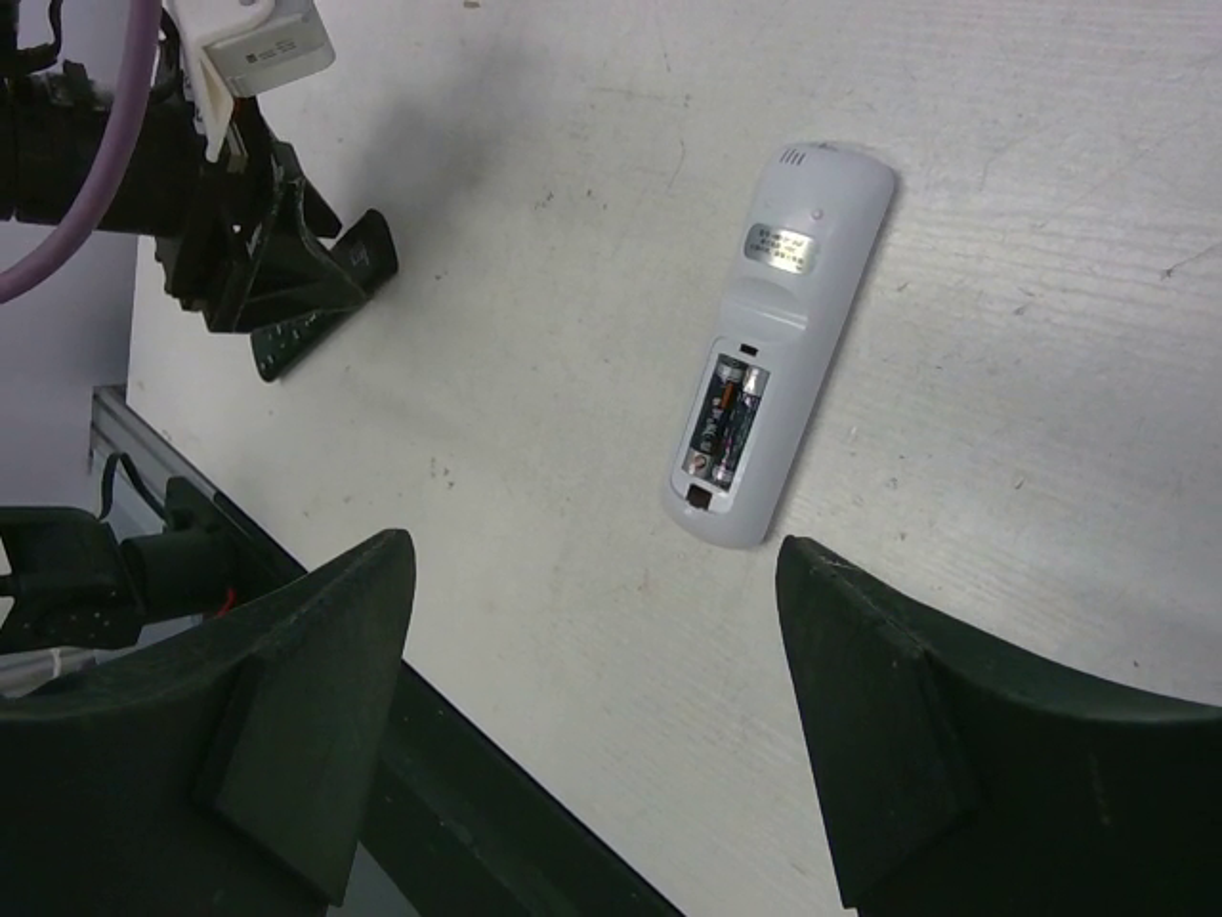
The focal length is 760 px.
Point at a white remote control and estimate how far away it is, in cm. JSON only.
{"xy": [821, 205], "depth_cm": 23.7}
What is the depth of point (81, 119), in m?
0.282
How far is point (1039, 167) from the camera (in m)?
0.216
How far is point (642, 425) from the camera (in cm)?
31.3
